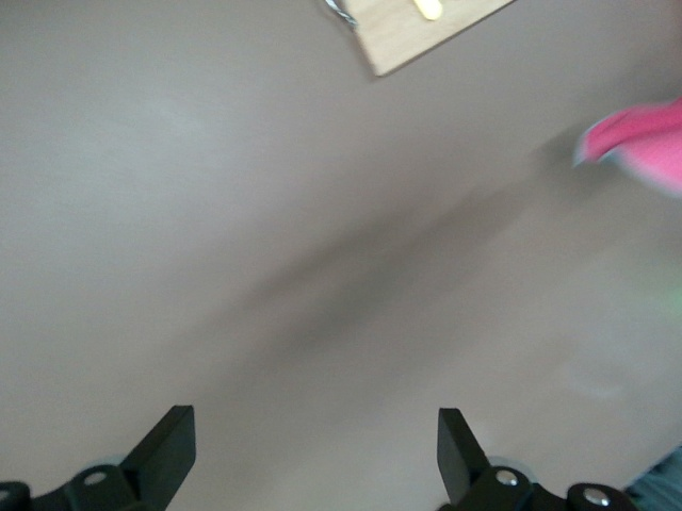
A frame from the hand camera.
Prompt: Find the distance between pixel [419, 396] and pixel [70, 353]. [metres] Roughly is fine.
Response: around 0.47 metres

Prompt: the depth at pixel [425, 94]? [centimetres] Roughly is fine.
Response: around 53 centimetres

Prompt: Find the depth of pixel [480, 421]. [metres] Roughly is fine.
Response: around 0.67 metres

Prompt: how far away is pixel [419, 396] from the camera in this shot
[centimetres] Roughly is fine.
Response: around 62 centimetres

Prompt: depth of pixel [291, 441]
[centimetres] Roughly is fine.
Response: around 58 centimetres

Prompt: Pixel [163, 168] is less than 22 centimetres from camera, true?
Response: no

